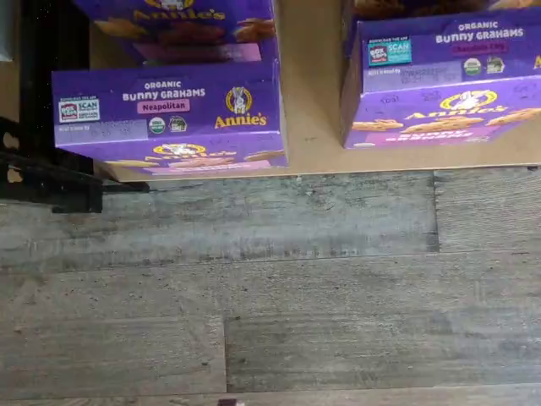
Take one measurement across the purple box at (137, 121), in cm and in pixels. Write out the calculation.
Actual size ≈ 13.5 cm
Edge pixels: (55, 126), (280, 114)
Size in pixels = √((280 - 55)² + (126 - 114)²) = 225 px
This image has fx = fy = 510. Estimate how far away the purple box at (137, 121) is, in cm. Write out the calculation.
Distance from the camera = focal length · actual size / size in pixels = 510 · 13.5 / 225 = 30.6 cm
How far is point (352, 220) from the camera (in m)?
0.56
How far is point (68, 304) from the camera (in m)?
0.58
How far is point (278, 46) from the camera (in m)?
0.44
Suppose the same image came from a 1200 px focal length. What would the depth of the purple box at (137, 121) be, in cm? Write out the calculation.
Distance from the camera = focal length · actual size / size in pixels = 1200 · 13.5 / 225 = 72.0 cm
